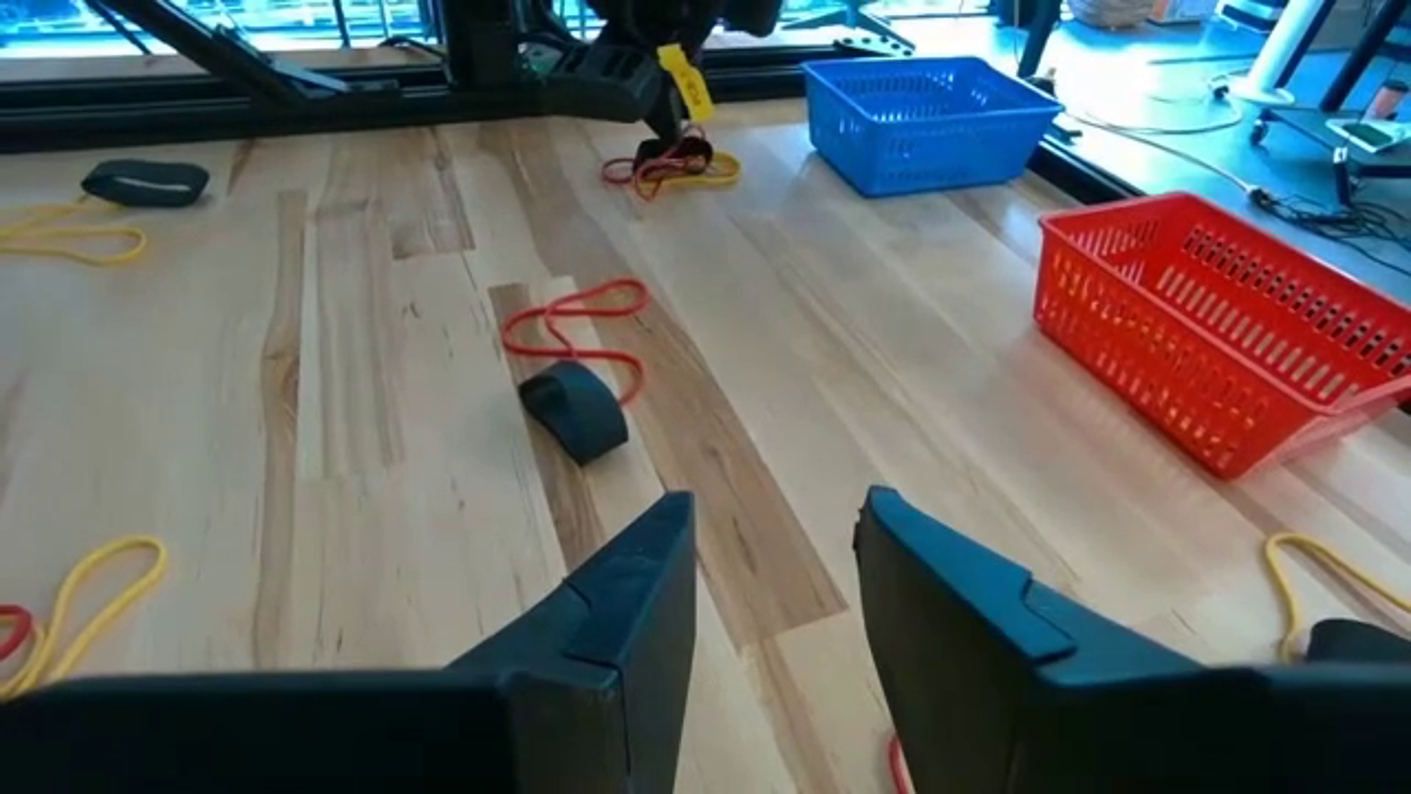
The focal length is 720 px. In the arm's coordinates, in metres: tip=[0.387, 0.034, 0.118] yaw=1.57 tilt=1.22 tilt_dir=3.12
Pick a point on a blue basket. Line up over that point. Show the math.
Blue basket: at (922, 122)
Where the gripper would land: below the picture
Error right in the picture: about 0.118 m
Error up in the picture: about 0.380 m
Picture right, in the arm's axes = (cos(yaw), sin(yaw)) = (cos(1.57), sin(1.57)) = (0.001, 1.000)
Picture up, in the arm's axes = (-sin(yaw), cos(yaw)) = (-1.000, 0.001)
Move = error right * picture right + error up * picture up = 0.118 * (0.001, 1.000) + 0.380 * (-1.000, 0.001) = (-0.380, 0.118) m
Target = tip + move = (0.387, 0.034) + (-0.380, 0.118) = (0.007, 0.152) m
Length of the move = sqrt((-0.380)^2 + 0.118^2) = 0.398 m
Lined up already (within 0.02 m)? 0.398 >= 0.02, so no
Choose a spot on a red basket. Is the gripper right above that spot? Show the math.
Red basket: at (1262, 329)
Where the gripper would land: below the picture
Error right in the picture: about 0.272 m
Error up in the picture: about 0.229 m
Picture right, in the arm's axes = (cos(yaw), sin(yaw)) = (cos(1.57), sin(1.57)) = (0.001, 1.000)
Picture up, in the arm's axes = (-sin(yaw), cos(yaw)) = (-1.000, 0.001)
Move = error right * picture right + error up * picture up = 0.272 * (0.001, 1.000) + 0.229 * (-1.000, 0.001) = (-0.229, 0.272) m
Target = tip + move = (0.387, 0.034) + (-0.229, 0.272) = (0.158, 0.306) m
Length of the move = sqrt((-0.229)^2 + 0.272^2) = 0.356 m
Lined up (within 0.02 m)? 0.356 >= 0.02, so no
